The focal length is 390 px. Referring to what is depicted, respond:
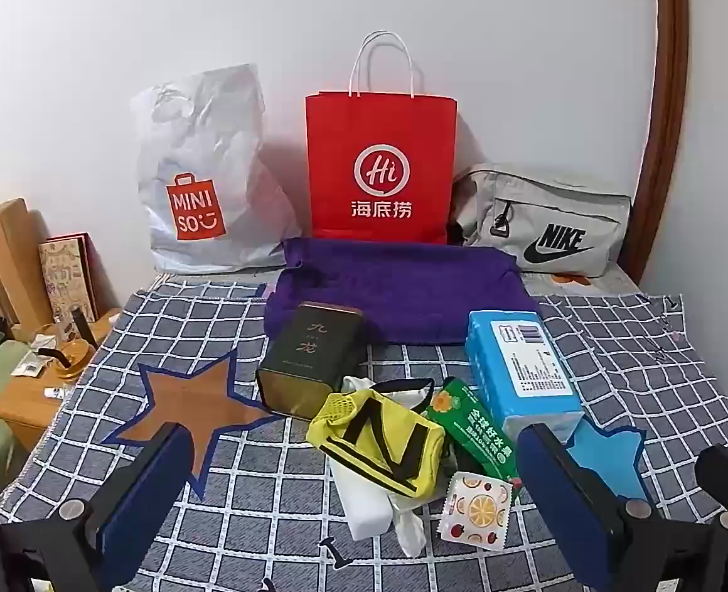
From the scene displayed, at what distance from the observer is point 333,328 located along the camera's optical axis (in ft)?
1.313

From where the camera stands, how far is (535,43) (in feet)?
1.816

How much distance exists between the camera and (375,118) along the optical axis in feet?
1.748

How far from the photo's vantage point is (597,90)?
1.944 feet

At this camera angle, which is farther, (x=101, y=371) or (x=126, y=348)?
(x=126, y=348)

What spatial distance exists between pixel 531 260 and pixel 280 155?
0.490 m

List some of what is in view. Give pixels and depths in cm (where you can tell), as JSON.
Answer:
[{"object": "purple cloth", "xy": [400, 292], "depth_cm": 56.5}, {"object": "green snack packet", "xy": [479, 433], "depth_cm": 31.7}, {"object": "checked cloth", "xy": [262, 515], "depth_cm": 28.0}, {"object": "wooden nightstand", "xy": [27, 402]}, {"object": "grey Nike bag", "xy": [548, 229], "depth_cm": 59.9}, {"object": "dark tin", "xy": [312, 361], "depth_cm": 35.7}]

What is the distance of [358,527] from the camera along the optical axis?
255 millimetres

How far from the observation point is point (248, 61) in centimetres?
57.2

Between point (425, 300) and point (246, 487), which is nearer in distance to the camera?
point (246, 487)

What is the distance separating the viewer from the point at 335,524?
27.8 cm

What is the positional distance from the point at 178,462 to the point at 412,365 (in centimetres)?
37.2

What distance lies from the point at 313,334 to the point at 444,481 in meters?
0.194

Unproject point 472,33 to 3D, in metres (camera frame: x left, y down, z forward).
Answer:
(-0.193, -0.469, 0.551)

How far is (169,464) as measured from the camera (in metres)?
0.086

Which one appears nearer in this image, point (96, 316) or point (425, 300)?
point (425, 300)

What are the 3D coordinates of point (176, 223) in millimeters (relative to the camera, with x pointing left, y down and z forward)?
(288, -115, 537)

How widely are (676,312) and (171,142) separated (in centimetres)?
90.0
